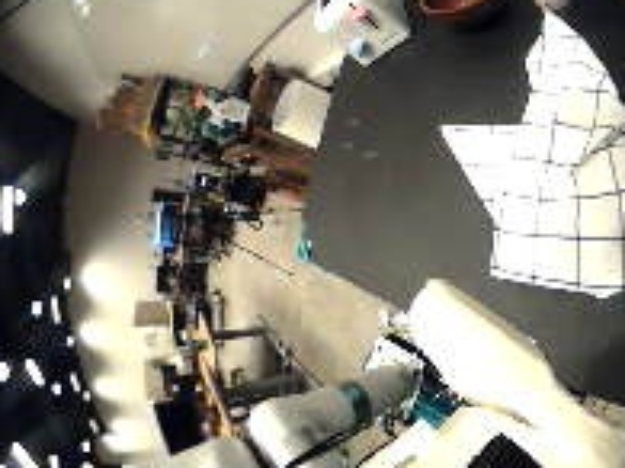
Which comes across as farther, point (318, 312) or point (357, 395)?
point (318, 312)

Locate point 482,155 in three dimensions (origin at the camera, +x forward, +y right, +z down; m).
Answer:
(0.314, 0.261, -0.127)

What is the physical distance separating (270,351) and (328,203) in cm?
220.6

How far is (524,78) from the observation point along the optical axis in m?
0.259

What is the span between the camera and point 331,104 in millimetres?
727

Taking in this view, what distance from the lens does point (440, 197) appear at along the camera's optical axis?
15.10 inches

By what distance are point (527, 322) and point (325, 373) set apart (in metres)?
1.741

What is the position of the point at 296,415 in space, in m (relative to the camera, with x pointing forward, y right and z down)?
(0.331, -0.039, 0.276)

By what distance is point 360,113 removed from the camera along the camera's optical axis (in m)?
0.599

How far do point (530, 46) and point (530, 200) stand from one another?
11.75 inches

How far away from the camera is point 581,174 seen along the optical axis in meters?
0.177

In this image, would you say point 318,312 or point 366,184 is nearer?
point 366,184

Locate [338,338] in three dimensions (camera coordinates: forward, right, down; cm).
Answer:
(162.8, 15.4, 72.2)

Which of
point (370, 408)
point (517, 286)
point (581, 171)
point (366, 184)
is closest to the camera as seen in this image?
point (581, 171)

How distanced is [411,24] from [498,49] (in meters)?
0.297

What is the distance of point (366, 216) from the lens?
0.531 metres

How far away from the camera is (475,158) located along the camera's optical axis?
0.323 meters

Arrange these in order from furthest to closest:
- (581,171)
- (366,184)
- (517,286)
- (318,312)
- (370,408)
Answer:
(318,312), (366,184), (370,408), (517,286), (581,171)

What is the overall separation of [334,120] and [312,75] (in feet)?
3.134

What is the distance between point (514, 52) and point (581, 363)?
1.707 ft

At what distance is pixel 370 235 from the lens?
20.31 inches

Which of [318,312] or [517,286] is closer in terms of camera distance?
[517,286]

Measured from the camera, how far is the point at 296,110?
1109 millimetres
